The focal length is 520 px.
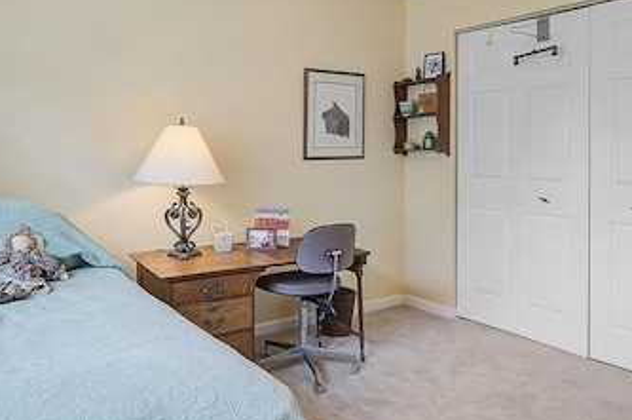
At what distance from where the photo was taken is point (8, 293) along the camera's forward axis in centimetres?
179

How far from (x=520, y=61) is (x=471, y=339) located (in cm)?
189

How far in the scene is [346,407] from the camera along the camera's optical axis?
270 cm

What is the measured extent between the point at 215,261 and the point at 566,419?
1854 millimetres

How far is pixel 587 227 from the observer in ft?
11.1

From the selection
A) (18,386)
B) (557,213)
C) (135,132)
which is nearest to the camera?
(18,386)

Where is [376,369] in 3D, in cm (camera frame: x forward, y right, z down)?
(314, 33, 89)

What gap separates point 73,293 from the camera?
73.9 inches

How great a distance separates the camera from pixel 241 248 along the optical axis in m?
3.19

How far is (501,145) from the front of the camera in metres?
3.73

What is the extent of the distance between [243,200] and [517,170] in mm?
1878

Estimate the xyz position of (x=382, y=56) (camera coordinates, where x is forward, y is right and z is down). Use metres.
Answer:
(4.09, 0.52, -1.25)

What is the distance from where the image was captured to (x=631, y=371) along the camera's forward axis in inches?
128

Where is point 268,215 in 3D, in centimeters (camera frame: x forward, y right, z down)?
(323, -31, 2)

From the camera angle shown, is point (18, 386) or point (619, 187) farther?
point (619, 187)

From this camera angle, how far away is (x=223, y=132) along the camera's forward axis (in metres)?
3.32

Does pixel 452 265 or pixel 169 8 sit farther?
pixel 452 265

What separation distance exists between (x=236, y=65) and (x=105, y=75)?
0.87m

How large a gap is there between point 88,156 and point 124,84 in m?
0.47

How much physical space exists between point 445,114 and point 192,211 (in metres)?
2.04

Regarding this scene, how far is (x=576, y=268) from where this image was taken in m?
3.45

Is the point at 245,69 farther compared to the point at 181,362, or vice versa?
the point at 245,69

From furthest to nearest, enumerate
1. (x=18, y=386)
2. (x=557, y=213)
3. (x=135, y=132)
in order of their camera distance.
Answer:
(x=557, y=213) → (x=135, y=132) → (x=18, y=386)
